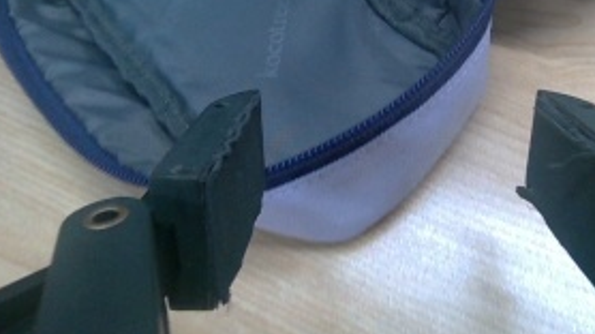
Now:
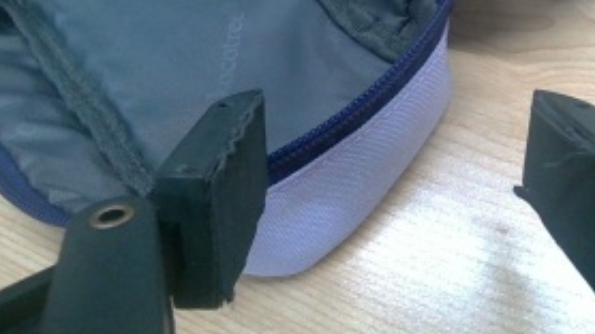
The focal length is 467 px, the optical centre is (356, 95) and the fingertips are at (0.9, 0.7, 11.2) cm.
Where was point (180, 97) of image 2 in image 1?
[231, 75]
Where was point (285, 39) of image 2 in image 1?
[329, 25]
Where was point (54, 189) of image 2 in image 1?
[122, 151]
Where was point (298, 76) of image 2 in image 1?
[343, 59]
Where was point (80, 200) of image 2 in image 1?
[145, 163]
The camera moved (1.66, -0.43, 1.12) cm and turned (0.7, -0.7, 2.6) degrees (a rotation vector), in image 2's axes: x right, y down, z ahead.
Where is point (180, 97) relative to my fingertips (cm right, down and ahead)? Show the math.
In image 1: (231, 75)
Lens distortion: small
Without the rotation = (231, 75) rotated by (-0.7, 0.7, -2.6) degrees = (236, 86)
Parallax in x = 236 − 180 = 56 px
Pixels from centre = 236 − 356 = -120 px
Depth = (focal length × move right − pixels from centre × move ahead) / parallax = (467 × 1.66 − (-120) × 1.12) / 56 = (775.22 − (-134.4)) / 56 = 909.62 / 56 = 16.2 cm
Right of the camera = (x − centre x) × depth / focal length = (180 − 356) × 16.2 / 467 = -6.1 cm
Down from the camera = (y − centre y) × depth / focal length = (97 − 95) × 16.2 / 467 = 0.1 cm
From the fingertips = (right, down, depth) − fingertips = (-6.1, 0.1, 16.2) − (0.9, 0.7, 11.2) = (-7.0, -0.6, 5.0) cm
If I closed now, would that point be between the fingertips? no
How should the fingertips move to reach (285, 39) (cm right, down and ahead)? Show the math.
In image 1: (329, 25)
Lens distortion: small
Without the rotation = (329, 25) rotated by (-0.7, 0.7, -2.6) degrees = (332, 32)
Parallax in x = 332 − 285 = 47 px
Pixels from centre = 332 − 356 = -24 px
Depth = (focal length × move right − pixels from centre × move ahead) / parallax = (467 × 1.66 − (-24) × 1.12) / 47 = (775.22 − (-26.88)) / 47 = 802.1 / 47 = 17.1 cm
Right of the camera = (x − centre x) × depth / focal length = (285 − 356) × 17.1 / 467 = -2.6 cm
Down from the camera = (y − centre y) × depth / focal length = (39 − 95) × 17.1 / 467 = -2.1 cm
From the fingertips = (right, down, depth) − fingertips = (-2.6, -2.1, 17.1) − (0.9, 0.7, 11.2) = (-3.5, -2.8, 5.9) cm
If I closed now, would that point be between the fingertips? no
